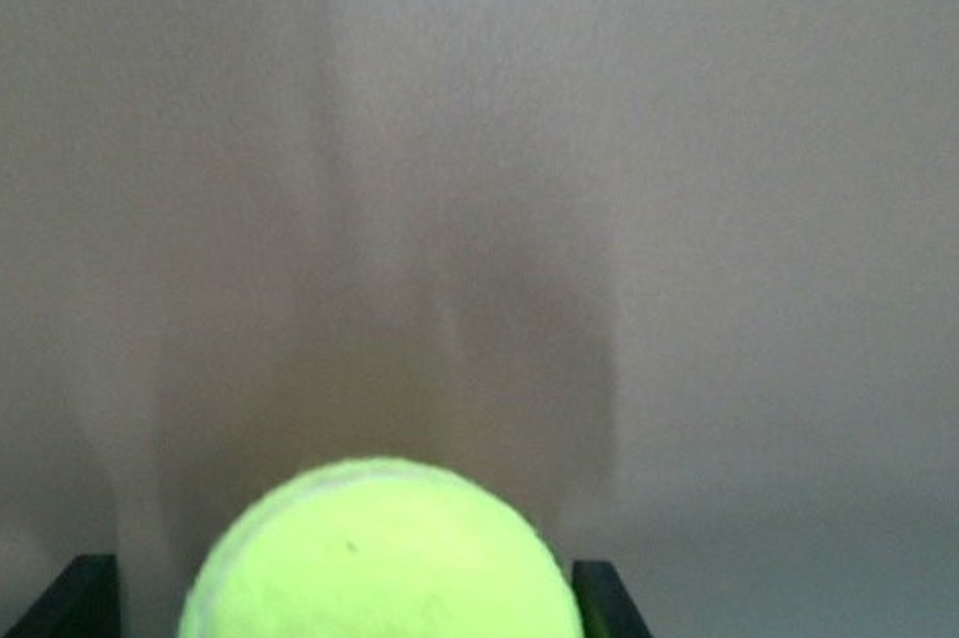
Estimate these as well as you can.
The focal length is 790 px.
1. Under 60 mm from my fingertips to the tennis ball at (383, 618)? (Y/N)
Y
